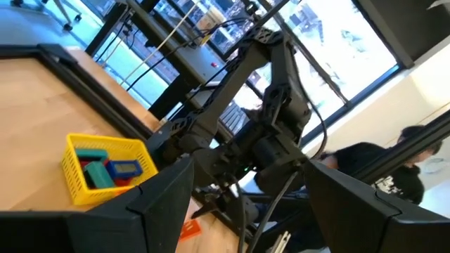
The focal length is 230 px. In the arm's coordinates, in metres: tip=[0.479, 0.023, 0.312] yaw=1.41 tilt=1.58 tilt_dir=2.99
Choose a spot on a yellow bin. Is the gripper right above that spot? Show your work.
Yellow bin: at (124, 148)
Spot straight below the gripper: below the picture
Gap right in the picture ≈ -0.054 m
Gap up in the picture ≈ 0.326 m
Picture right, in the arm's axes = (cos(yaw), sin(yaw)) = (cos(1.41), sin(1.41)) = (0.160, 0.987)
Picture up, in the arm's axes = (-sin(yaw), cos(yaw)) = (-0.987, 0.160)
Move = gap right * picture right + gap up * picture up = -0.054 * (0.160, 0.987) + 0.326 * (-0.987, 0.160) = (-0.330, -0.001) m
Goal = tip + move = (0.479, 0.023) + (-0.330, -0.001) = (0.149, 0.022) m
Distance to move = sqrt((-0.330)^2 + (-0.001)^2) = 0.330 m
Lined up (within 0.02 m)? 0.330 >= 0.02, so no
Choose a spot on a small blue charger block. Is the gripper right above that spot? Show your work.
Small blue charger block: at (124, 169)
Spot straight below the gripper: below the picture
Gap right in the picture ≈ -0.026 m
Gap up in the picture ≈ 0.285 m
Picture right, in the arm's axes = (cos(yaw), sin(yaw)) = (cos(1.41), sin(1.41)) = (0.160, 0.987)
Picture up, in the arm's axes = (-sin(yaw), cos(yaw)) = (-0.987, 0.160)
Move = gap right * picture right + gap up * picture up = -0.026 * (0.160, 0.987) + 0.285 * (-0.987, 0.160) = (-0.285, 0.020) m
Goal = tip + move = (0.479, 0.023) + (-0.285, 0.020) = (0.194, 0.043) m
Distance to move = sqrt((-0.285)^2 + 0.020^2) = 0.286 m
Lined up (within 0.02 m)? 0.286 >= 0.02, so no
